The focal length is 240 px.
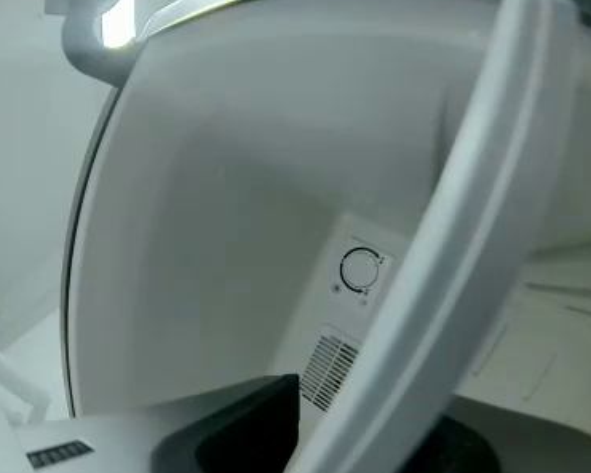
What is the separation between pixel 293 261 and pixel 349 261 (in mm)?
57

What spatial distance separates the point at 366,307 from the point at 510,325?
0.14 metres

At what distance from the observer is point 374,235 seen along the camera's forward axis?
0.22 m

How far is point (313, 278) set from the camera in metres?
0.25

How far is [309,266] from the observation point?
9.50 inches

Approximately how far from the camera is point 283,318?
24.5cm

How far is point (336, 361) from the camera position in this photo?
0.757ft

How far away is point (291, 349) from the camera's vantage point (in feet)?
0.84

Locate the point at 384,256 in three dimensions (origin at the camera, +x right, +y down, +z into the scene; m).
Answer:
(0.083, 0.018, 0.217)

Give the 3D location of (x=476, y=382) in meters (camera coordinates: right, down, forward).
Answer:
(0.164, 0.132, 0.160)

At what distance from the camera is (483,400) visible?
15.4 cm

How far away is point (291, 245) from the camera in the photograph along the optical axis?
208 mm

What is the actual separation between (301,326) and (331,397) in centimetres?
8.6

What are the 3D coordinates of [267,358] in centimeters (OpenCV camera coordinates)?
(-3.3, 13.4, 24.8)

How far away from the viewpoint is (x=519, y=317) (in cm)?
15.3
